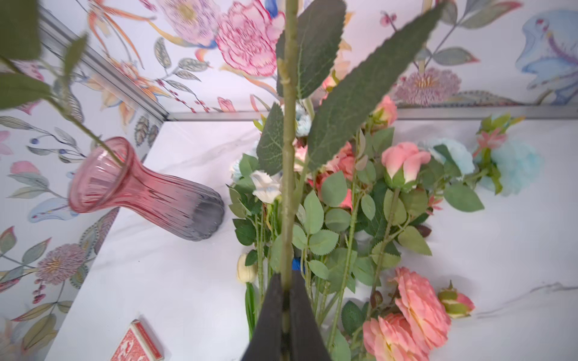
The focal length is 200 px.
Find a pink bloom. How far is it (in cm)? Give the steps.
Position in the image: (420, 306)
Endpoints: (404, 315), (437, 298)
Apparent span = sqrt((437 - 404)^2 + (315 - 298)^2) = 37 px
Physical span: about 3.9 cm
Distance = focal length * physical span / apparent span = 200 * 3.9 / 37 = 21.1 cm
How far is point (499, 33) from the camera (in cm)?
25.3
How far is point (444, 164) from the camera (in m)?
0.263
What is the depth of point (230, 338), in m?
0.325
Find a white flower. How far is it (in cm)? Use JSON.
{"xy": [268, 184], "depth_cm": 30.2}
